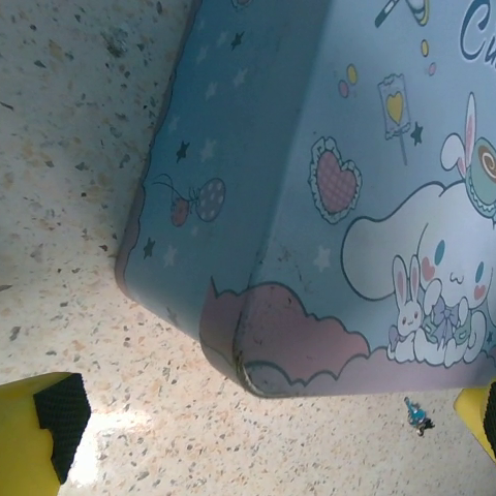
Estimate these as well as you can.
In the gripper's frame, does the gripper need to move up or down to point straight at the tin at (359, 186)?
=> up
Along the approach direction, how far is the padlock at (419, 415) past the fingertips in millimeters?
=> 148
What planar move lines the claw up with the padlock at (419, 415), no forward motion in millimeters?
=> right 105; down 180
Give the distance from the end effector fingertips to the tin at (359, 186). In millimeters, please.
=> 52
